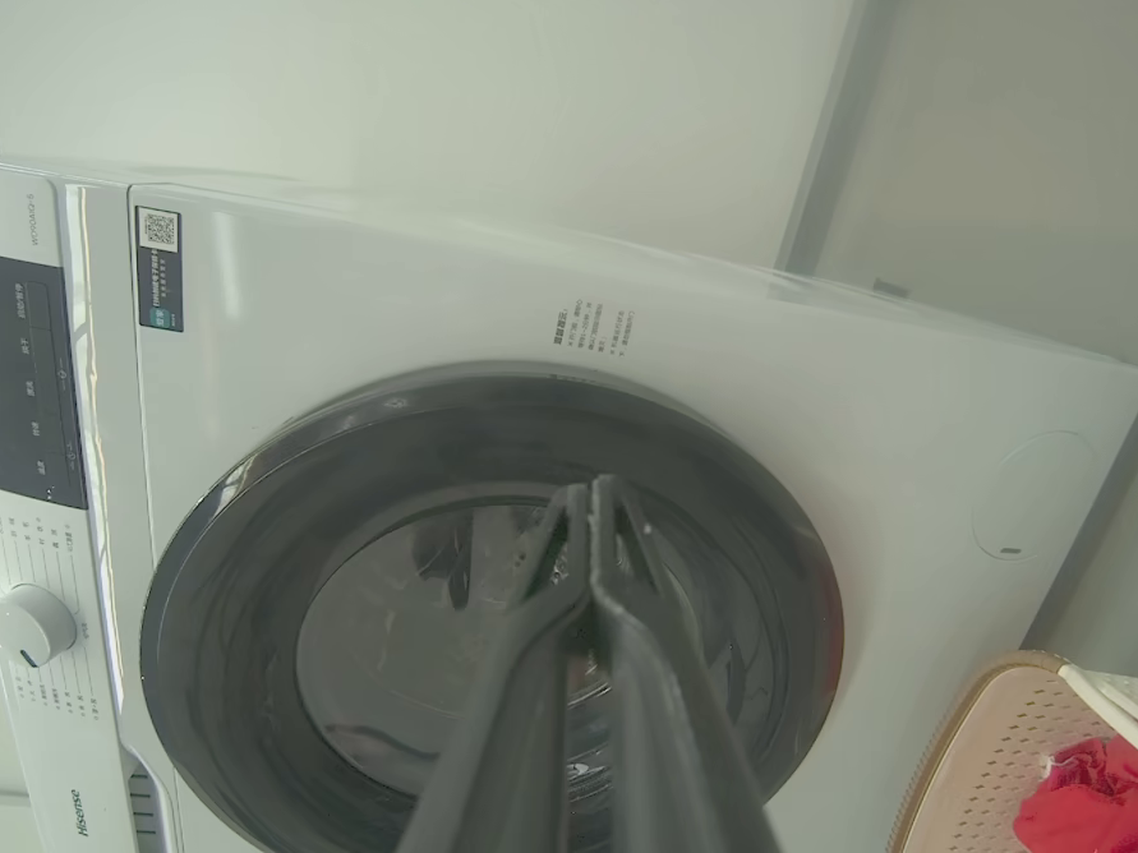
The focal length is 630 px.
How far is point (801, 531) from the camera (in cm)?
39.9
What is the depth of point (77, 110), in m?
0.755
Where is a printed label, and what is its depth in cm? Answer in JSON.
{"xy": [590, 324], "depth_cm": 37.7}
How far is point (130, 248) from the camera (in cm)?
34.0
